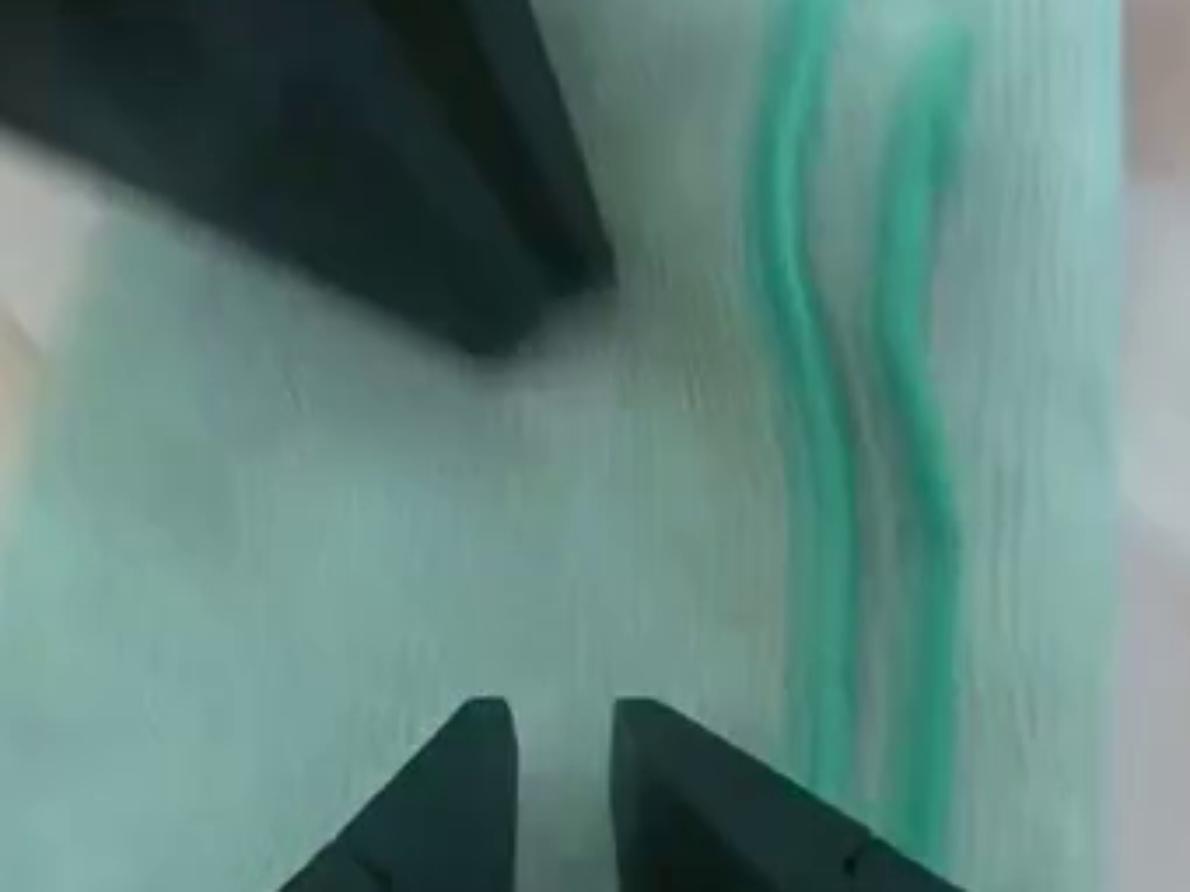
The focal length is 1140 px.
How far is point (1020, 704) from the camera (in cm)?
13.2
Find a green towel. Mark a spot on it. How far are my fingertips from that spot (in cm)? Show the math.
Where the fingertips would meet: pixel (558, 734), depth ≈ 10.9 cm
Green towel: pixel (344, 529), depth ≈ 16.4 cm
Ahead = object depth − fingertip depth = 16.4 − 10.9 = 5.5 cm
Right of the fingertips ≈ -2.5 cm
Down from the fingertips ≈ -2.0 cm
Total distance = √(ahead² + right² + down²) = √(5.5² + (-2.5)² + (-2.0)²) = 6.4 cm
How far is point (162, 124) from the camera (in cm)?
11.8
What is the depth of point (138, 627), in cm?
16.8
